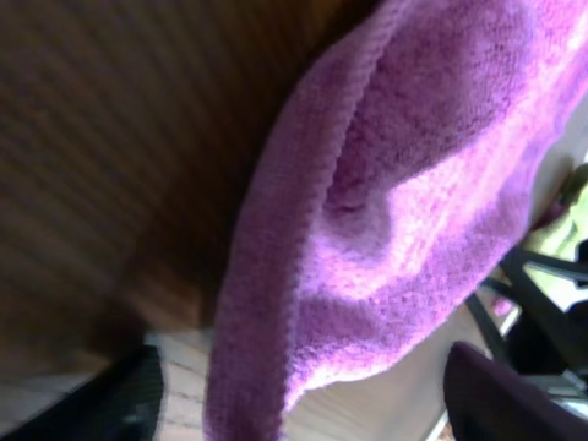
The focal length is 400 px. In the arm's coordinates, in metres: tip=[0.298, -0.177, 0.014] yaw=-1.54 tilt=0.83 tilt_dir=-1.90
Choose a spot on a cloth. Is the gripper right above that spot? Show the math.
Cloth: pixel (422, 120)
Spot straight below the gripper: (223, 298)
Error right in the image ≈ 0.046 m
Error up in the image ≈ 0.046 m
Image right, in the arm's axes = (cos(yaw), sin(yaw)) = (cos(-1.54), sin(-1.54)) = (0.031, -1.000)
Image up, in the arm's axes = (-sin(yaw), cos(yaw)) = (1.000, 0.031)
Move = error right × image right + error up × image up = 0.046 × (0.031, -1.000) + 0.046 × (1.000, 0.031) = (0.047, -0.045) m
Target = tip + move = (0.298, -0.177) + (0.047, -0.045) = (0.345, -0.222) m
Length of the move = √(0.047² + (-0.045)²) = 0.065 m
Lined up (within 0.02 m)? 0.065 ≥ 0.02, so no
